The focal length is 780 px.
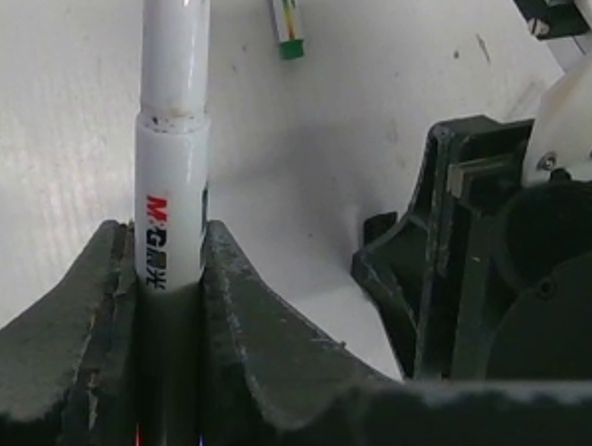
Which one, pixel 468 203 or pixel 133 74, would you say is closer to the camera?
pixel 468 203

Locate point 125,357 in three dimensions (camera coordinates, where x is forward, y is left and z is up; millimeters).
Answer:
(87, 19, -15)

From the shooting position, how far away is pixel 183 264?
108mm

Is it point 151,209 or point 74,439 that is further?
point 151,209

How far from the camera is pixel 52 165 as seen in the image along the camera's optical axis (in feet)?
0.972

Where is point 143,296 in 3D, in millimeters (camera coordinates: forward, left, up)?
(110, 22, -10)

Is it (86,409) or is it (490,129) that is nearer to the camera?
(86,409)

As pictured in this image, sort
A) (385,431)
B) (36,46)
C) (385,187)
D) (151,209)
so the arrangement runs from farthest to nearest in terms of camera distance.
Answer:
(385,187) → (36,46) → (151,209) → (385,431)

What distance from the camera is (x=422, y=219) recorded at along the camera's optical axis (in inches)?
11.08

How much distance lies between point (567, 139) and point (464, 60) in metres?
0.159

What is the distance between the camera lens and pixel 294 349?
8.7cm

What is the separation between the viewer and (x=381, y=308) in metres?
0.338

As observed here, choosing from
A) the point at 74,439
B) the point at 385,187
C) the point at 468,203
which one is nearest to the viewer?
the point at 74,439

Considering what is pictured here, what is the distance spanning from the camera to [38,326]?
89 millimetres

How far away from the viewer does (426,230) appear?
289mm

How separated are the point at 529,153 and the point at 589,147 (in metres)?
0.017

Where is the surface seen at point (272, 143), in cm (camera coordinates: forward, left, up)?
(34.0, 1.1, 3.5)

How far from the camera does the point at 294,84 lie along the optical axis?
34.3 cm

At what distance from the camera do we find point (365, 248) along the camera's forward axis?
344 millimetres

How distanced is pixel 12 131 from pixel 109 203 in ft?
0.158

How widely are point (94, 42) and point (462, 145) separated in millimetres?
151

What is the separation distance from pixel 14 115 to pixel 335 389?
0.246 metres

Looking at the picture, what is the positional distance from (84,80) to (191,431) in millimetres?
214
